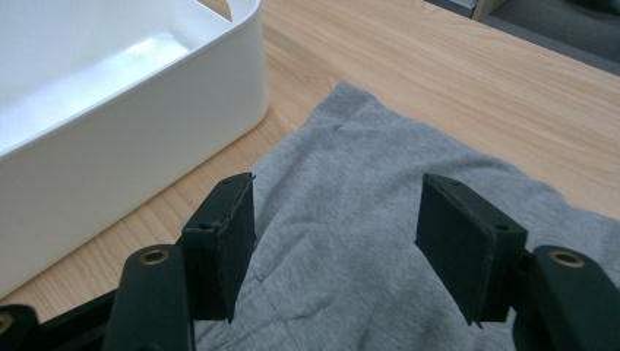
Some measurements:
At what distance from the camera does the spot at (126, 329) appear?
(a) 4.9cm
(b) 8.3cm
a
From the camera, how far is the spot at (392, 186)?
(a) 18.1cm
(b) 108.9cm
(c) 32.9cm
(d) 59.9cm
a
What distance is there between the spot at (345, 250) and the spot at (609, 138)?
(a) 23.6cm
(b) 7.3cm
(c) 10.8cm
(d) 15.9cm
a
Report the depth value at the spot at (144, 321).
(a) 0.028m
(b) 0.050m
b
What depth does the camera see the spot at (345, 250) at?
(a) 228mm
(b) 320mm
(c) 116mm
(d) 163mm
d
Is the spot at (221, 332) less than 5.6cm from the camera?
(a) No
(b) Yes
a
